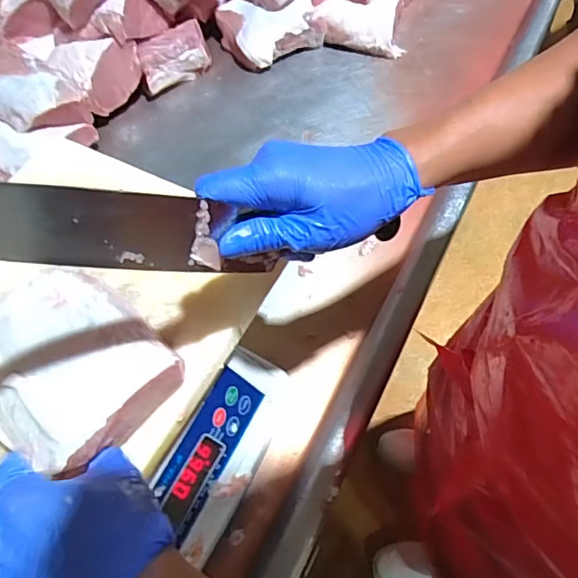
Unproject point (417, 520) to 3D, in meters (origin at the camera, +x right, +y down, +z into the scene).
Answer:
(0.316, 0.567, 1.261)

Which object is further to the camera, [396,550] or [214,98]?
[396,550]

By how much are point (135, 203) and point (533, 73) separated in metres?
0.280

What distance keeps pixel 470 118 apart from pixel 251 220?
0.159 metres

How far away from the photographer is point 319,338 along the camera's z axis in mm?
610

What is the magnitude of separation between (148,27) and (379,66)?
0.380 m

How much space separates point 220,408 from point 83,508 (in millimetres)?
193

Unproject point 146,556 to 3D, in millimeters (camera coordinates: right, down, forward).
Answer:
(-75, 141, 283)

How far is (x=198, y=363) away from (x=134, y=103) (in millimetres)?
582

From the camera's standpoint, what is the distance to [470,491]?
1.037 feet

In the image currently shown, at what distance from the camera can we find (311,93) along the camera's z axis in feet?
2.626

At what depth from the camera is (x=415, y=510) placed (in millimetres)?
1288

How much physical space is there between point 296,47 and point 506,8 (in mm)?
380

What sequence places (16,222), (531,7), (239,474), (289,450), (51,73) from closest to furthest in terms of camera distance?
1. (16,222)
2. (239,474)
3. (289,450)
4. (51,73)
5. (531,7)

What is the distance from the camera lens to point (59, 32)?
0.816 m

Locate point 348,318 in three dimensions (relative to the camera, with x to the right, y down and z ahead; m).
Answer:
(0.074, 0.036, 0.622)

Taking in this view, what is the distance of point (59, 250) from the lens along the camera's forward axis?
0.264 meters

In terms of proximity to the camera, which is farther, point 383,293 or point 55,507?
point 383,293

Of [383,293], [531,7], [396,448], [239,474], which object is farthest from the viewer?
[396,448]

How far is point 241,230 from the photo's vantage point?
12.68 inches

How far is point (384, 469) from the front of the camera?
131.6cm

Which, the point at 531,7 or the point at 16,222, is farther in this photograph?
the point at 531,7

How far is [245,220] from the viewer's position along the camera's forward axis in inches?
12.72
